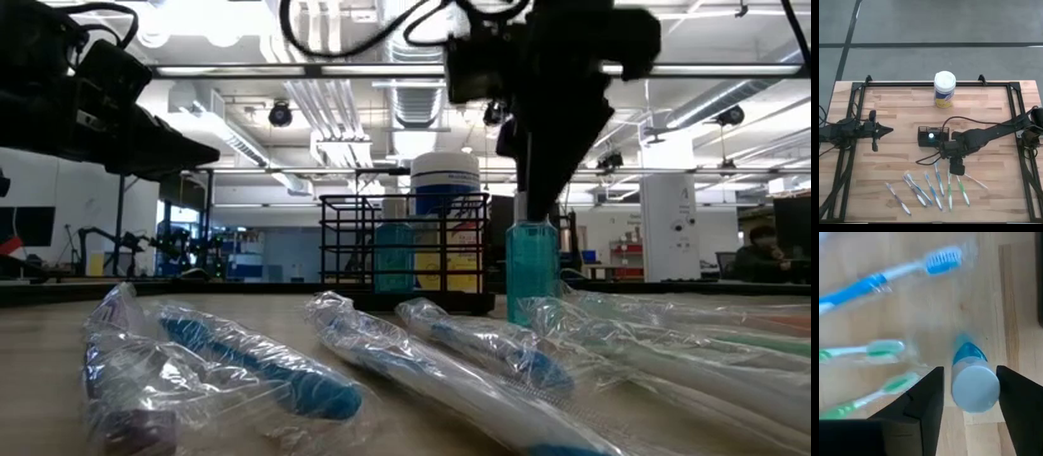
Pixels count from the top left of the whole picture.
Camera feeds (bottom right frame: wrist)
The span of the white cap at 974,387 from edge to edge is 21 millimetres.
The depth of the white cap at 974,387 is 88 millimetres.
